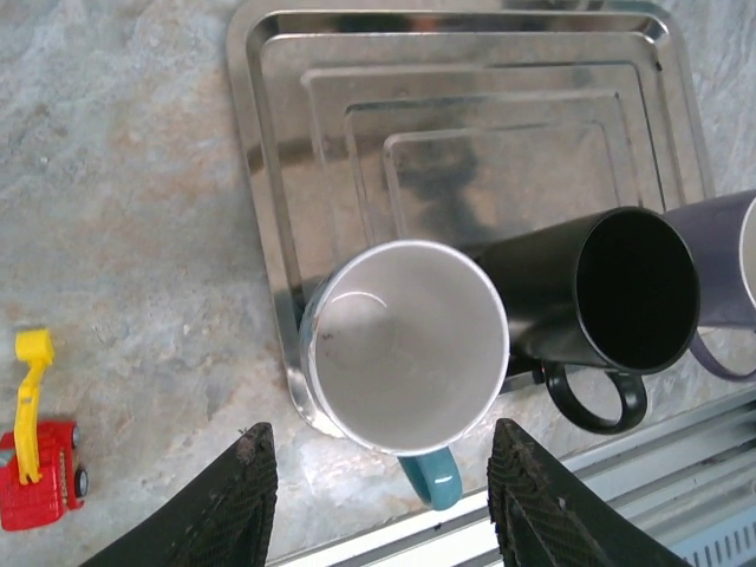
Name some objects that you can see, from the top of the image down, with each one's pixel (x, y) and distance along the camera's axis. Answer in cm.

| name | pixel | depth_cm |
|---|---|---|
| silver metal tray | [463, 124] | 30.7 |
| purple mug | [719, 233] | 26.8 |
| black mug | [617, 291] | 27.4 |
| teal and white mug | [405, 345] | 25.8 |
| red toy truck | [60, 488] | 20.8 |

